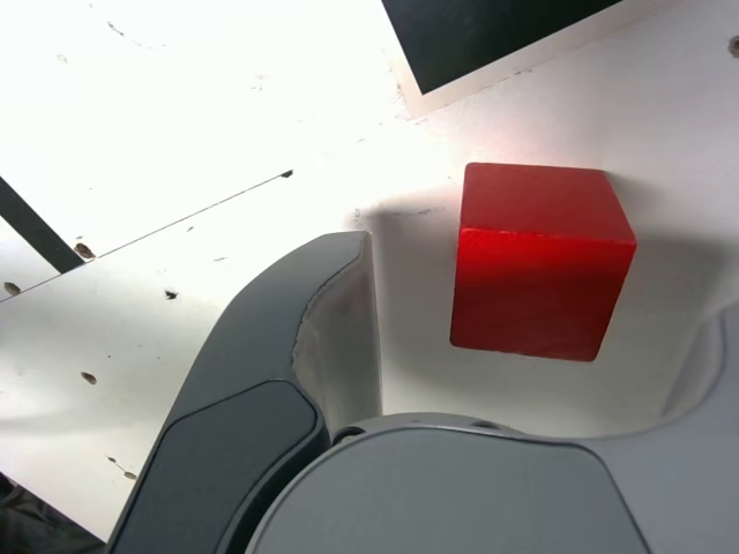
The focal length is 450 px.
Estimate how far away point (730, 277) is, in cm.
14.0
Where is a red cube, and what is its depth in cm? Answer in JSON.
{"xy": [540, 259], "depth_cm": 10.3}
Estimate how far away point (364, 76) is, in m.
0.13
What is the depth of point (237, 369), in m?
0.08
